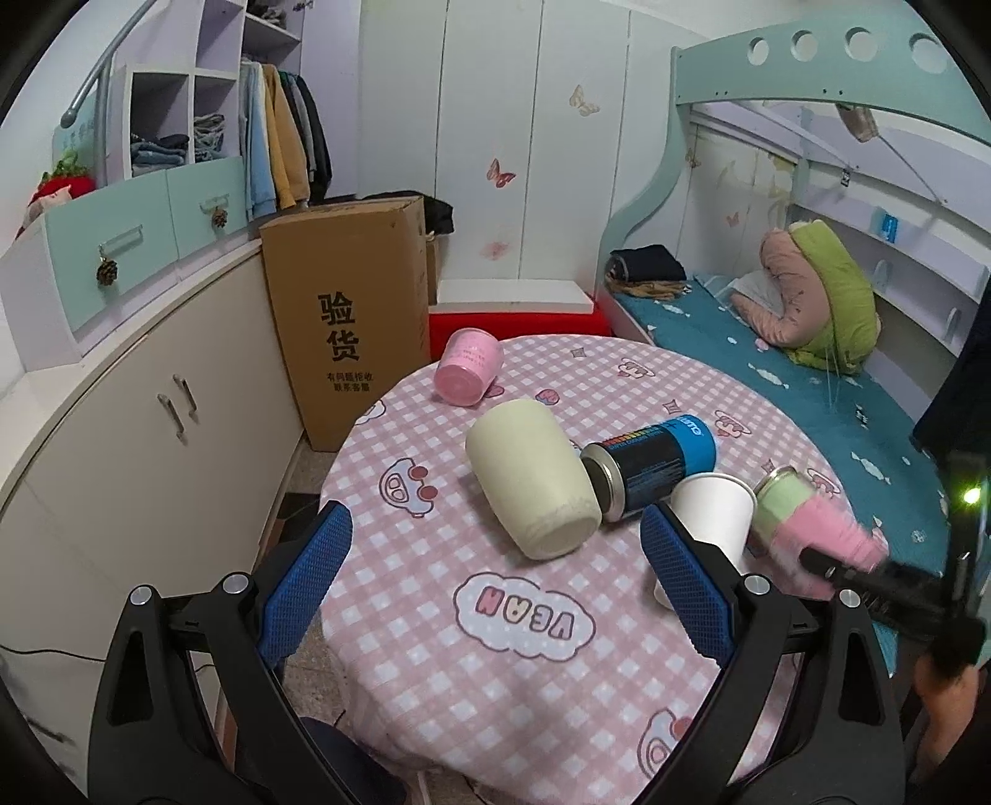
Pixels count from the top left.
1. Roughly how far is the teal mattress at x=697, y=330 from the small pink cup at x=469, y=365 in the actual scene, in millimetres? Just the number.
1169
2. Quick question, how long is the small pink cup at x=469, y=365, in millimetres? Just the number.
86
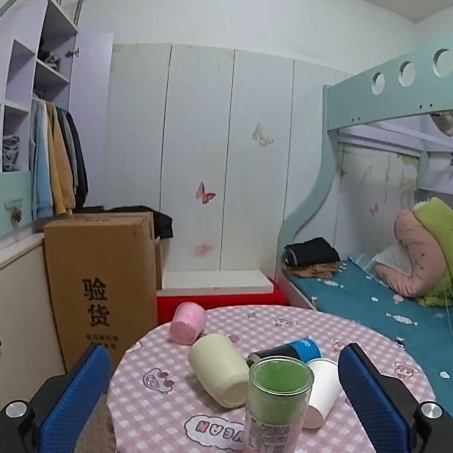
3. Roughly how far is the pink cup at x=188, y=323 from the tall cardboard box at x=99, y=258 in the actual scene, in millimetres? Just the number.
713
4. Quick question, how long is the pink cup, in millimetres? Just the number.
86
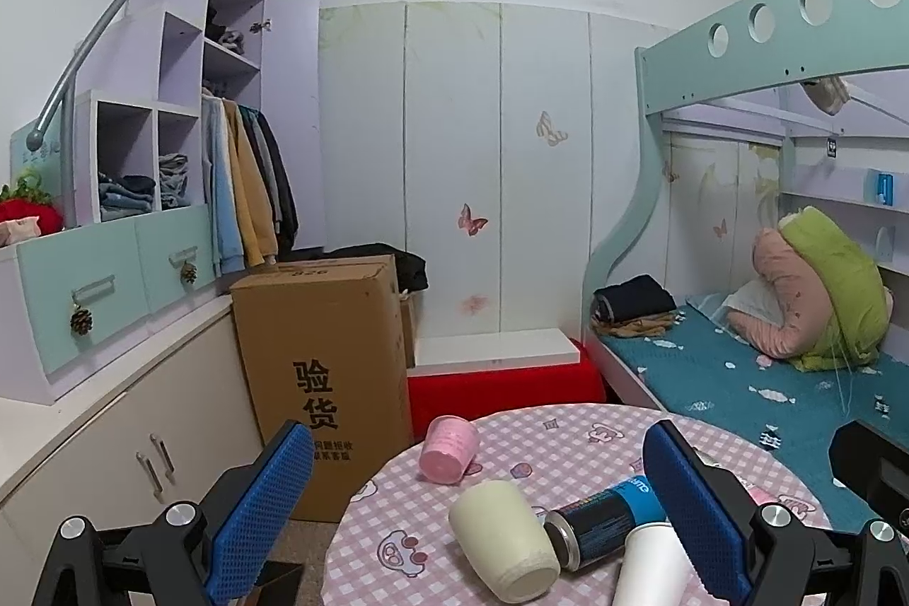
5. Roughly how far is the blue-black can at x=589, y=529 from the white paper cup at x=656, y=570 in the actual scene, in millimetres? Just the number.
74
